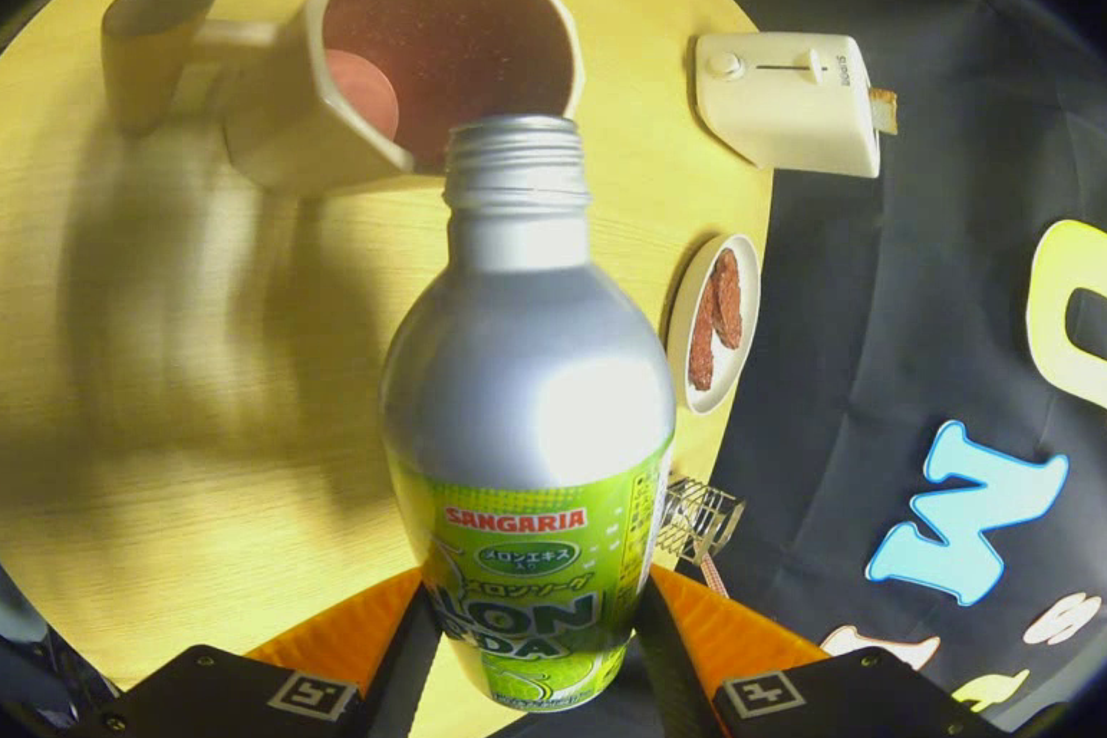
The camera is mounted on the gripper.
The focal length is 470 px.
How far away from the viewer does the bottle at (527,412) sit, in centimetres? Its depth is about 7.7 cm.
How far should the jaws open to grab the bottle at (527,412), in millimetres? I'd put it at 57 mm.
